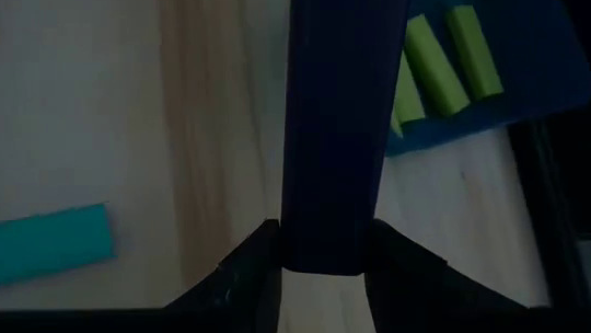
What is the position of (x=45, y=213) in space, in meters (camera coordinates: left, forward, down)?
(0.115, 0.159, 0.021)

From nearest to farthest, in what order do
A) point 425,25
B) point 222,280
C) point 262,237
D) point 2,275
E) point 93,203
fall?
point 222,280 < point 262,237 < point 2,275 < point 93,203 < point 425,25

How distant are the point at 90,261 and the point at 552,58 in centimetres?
31.3

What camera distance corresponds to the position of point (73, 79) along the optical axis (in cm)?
17.5

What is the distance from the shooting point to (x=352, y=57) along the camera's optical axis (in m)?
0.08

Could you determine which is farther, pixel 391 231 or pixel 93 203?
pixel 93 203

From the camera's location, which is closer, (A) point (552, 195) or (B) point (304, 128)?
(B) point (304, 128)

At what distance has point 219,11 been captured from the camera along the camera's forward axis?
21.6cm

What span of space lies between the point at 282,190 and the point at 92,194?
0.401 ft

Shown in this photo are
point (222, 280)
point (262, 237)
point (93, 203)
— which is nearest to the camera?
point (222, 280)

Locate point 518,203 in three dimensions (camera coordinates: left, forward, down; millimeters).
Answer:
(-180, 290, 30)

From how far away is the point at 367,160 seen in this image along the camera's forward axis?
3.35 inches

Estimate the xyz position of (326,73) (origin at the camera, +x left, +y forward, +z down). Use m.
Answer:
(-0.007, 0.079, -0.020)

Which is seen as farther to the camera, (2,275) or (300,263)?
(2,275)

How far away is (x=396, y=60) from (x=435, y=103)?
207 millimetres

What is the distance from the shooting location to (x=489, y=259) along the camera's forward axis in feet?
0.87

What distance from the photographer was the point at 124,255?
0.17m

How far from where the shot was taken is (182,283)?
6.94 inches

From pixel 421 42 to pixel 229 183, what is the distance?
0.17 metres

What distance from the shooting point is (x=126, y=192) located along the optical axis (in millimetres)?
175

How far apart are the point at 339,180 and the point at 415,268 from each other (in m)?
0.03

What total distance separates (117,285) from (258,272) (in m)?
0.13

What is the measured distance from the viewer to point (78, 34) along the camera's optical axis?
7.11 inches
